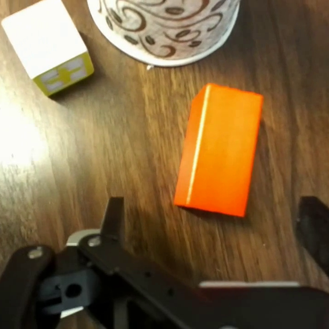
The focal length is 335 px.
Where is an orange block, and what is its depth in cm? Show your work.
Pixel: (221, 150)
Edge pixels: (208, 211), (230, 87)
Size in pixels = √((230 − 208)² + (211 − 87)²) = 126 px
Actual size ≈ 5.8 cm
Distance from the camera = focal length × actual size ÷ size in pixels = 335 × 5.8 ÷ 126 = 15.4 cm
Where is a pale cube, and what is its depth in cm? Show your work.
Pixel: (52, 46)
Edge pixels: (20, 61), (77, 30)
Size in pixels = √((77 − 20)² + (61 − 30)²) = 65 px
Actual size ≈ 2.9 cm
Distance from the camera = focal length × actual size ÷ size in pixels = 335 × 2.9 ÷ 65 = 14.9 cm
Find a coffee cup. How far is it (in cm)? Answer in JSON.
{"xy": [168, 27], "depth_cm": 15.1}
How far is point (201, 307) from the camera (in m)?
0.077
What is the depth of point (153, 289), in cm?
8.6
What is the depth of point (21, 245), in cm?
17.1
